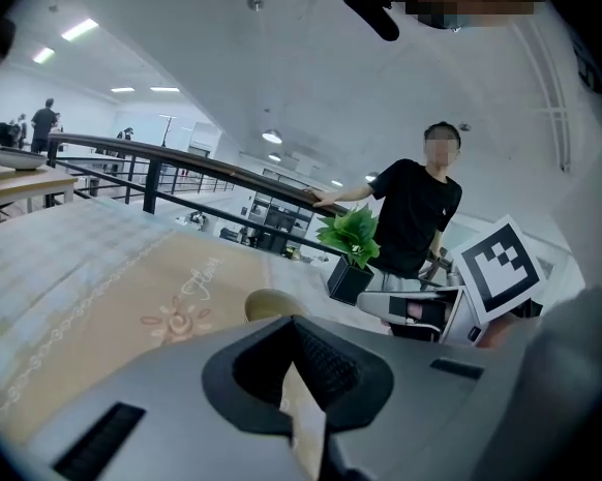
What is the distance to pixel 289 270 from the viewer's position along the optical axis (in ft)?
1.69

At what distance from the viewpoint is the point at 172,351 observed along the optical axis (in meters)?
0.05

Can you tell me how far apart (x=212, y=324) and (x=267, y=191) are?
599 millimetres

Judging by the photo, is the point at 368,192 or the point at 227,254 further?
the point at 368,192

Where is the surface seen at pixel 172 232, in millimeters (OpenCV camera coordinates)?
(-419, -27, 416)

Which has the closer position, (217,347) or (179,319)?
(217,347)

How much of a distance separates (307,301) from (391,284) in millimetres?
489

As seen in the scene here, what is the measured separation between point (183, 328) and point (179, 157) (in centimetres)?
75.1

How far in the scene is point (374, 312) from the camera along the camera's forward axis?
16.9 centimetres

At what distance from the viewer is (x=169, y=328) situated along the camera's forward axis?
17.2cm

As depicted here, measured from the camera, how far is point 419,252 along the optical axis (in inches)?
27.47

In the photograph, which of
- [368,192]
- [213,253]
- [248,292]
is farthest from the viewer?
[368,192]

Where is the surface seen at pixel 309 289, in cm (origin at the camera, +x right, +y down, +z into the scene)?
(2.7, 14.5, 45.5)

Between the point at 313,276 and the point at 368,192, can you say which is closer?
the point at 313,276

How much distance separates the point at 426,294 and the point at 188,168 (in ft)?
2.93

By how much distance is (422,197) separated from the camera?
2.120ft

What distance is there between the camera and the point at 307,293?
1.409 ft

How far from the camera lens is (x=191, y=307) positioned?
0.23 meters

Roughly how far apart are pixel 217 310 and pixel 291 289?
20.9 centimetres

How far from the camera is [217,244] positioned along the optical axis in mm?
477

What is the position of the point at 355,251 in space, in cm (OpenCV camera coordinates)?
(12.7, 2.7, 35.8)

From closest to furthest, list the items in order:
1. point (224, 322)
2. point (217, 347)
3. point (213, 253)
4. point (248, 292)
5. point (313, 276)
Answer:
1. point (217, 347)
2. point (224, 322)
3. point (248, 292)
4. point (213, 253)
5. point (313, 276)

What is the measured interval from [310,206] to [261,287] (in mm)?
485
